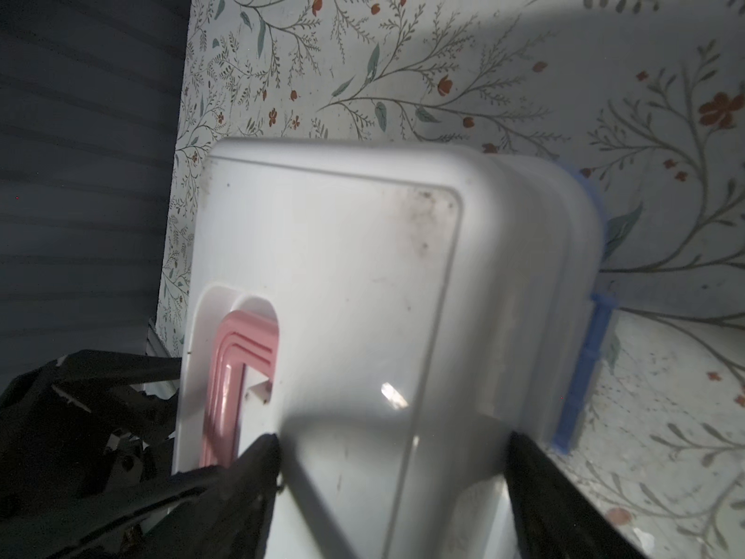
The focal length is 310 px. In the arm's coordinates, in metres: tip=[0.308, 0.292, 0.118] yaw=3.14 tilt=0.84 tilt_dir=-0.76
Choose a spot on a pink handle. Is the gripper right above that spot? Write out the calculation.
Pink handle: pixel (247, 334)
Going straight down, the gripper lands at: (391, 451)
Error right in the picture: about -0.050 m
Error up in the picture: about 0.031 m
Picture right, in the arm's axes = (cos(yaw), sin(yaw)) = (cos(3.14), sin(3.14)) = (-1.000, 0.002)
Picture up, in the arm's axes = (-sin(yaw), cos(yaw)) = (-0.002, -1.000)
Move = error right * picture right + error up * picture up = -0.050 * (-1.000, 0.002) + 0.031 * (-0.002, -1.000) = (0.050, -0.031) m
Goal = tip + move = (0.308, 0.292) + (0.050, -0.031) = (0.358, 0.261) m
Distance to move = sqrt(0.050^2 + (-0.031)^2) = 0.059 m
Lined up (within 0.02 m)? 0.059 >= 0.02, so no
